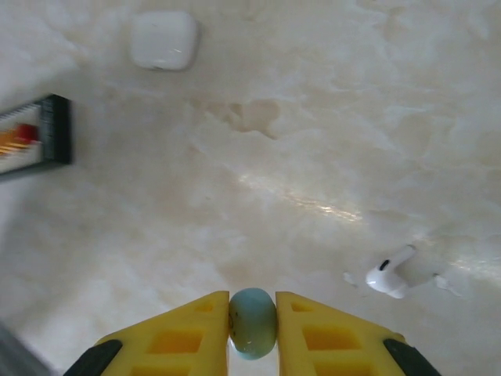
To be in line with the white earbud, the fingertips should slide 2.9 inches right.
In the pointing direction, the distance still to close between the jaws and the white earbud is 2.6 inches.
